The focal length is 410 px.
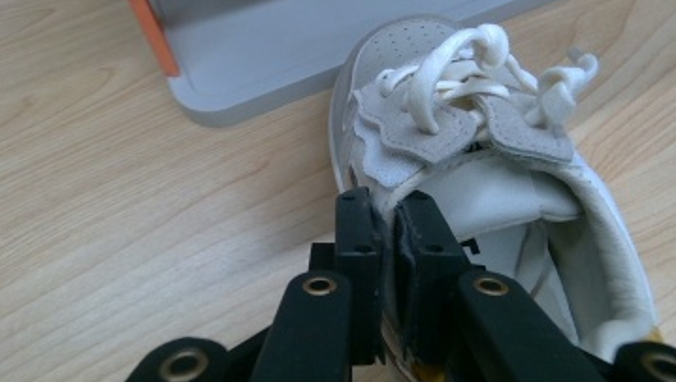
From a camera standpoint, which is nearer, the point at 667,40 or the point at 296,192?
the point at 296,192

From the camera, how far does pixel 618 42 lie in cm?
22.0

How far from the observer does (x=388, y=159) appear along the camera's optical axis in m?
0.12

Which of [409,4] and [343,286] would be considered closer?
[343,286]

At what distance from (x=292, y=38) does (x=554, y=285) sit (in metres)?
0.17

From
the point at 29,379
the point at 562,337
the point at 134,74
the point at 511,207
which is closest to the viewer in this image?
the point at 562,337

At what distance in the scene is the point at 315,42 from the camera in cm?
21.5

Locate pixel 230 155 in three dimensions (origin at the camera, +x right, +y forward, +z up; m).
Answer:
(-0.051, 0.194, 0.017)

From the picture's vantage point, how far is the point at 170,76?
0.20 m

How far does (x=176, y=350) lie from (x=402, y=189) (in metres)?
0.07

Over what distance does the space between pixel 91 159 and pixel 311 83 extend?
11.2 cm

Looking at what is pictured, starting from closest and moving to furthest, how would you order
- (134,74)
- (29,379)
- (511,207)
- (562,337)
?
1. (562,337)
2. (511,207)
3. (29,379)
4. (134,74)

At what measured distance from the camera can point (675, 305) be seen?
158 millimetres

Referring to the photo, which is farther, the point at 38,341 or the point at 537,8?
the point at 537,8

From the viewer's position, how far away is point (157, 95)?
0.21 metres

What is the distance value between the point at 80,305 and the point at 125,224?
37 millimetres

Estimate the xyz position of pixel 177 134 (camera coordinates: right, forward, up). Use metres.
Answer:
(-0.078, 0.200, 0.028)

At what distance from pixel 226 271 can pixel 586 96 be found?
0.19m

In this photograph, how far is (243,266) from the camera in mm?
170

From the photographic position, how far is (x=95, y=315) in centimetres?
16.2

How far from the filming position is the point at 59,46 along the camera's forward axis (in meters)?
0.23

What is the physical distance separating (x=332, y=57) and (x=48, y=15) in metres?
0.17

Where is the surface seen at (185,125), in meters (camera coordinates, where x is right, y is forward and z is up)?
(-0.075, 0.203, 0.033)
